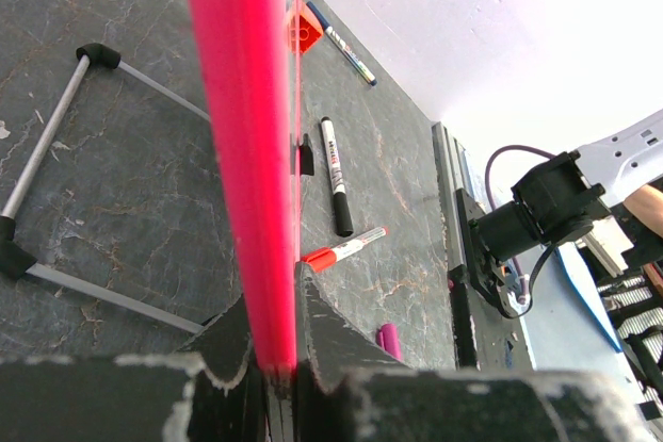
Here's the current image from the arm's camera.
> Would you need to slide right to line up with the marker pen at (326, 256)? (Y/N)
Y
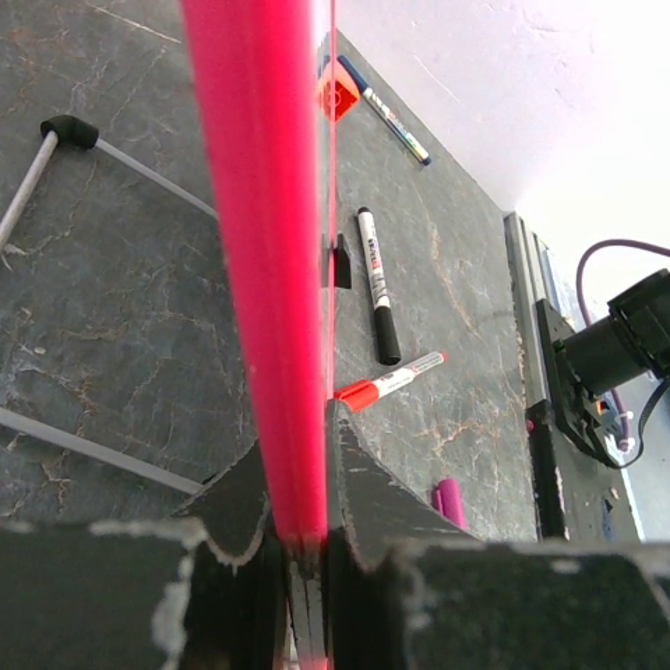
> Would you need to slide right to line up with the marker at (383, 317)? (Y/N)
Y
